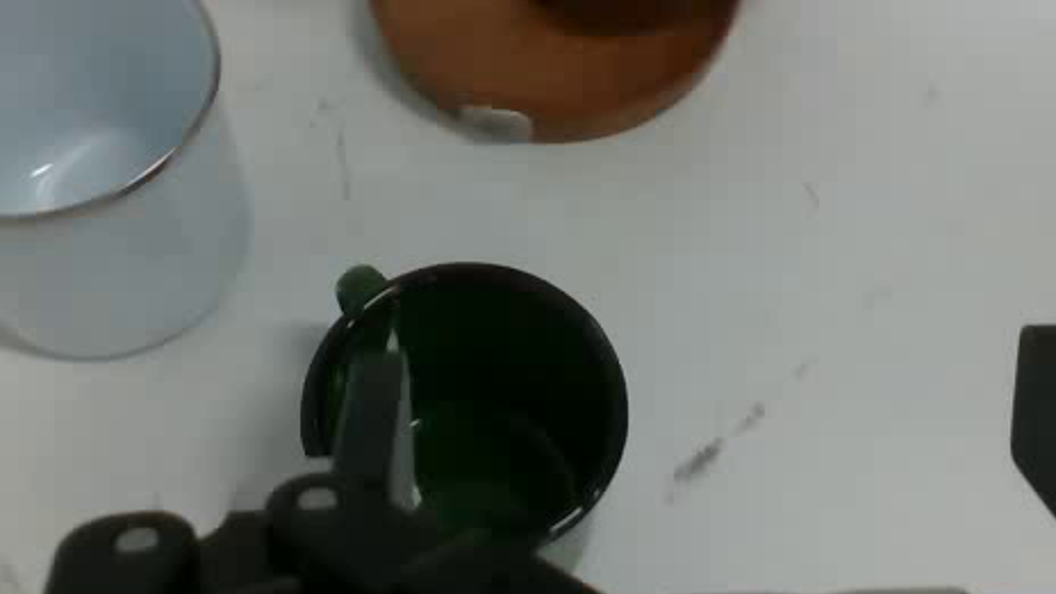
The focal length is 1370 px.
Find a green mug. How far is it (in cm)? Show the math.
Pixel: (515, 383)
Opposite edges: (322, 345), (621, 448)
Apparent span = √((621 - 322)² + (448 - 345)²) = 316 px
Real span ≈ 9.0 cm
Depth = focal length · real span / apparent span = 1370 · 9.0 / 316 = 39.0 cm
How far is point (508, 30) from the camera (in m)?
0.528
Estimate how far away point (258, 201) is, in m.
0.501
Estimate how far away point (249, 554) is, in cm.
13.8
